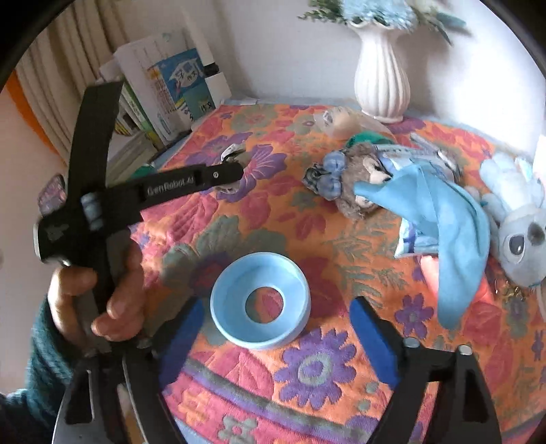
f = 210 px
| farther target (point (120,121), point (356,84)) | point (120,121) |
| depth to point (126,137) | 0.374 m |
| line length point (120,121) to point (253,218) | 0.514 m |
| depth reading for point (253,218) | 0.197 m |
| distance from camera to point (228,407) | 0.105 m |
| camera proximity point (271,83) vs point (218,182) | point (218,182) |
| point (228,407) distance from point (356,84) | 0.409 m |
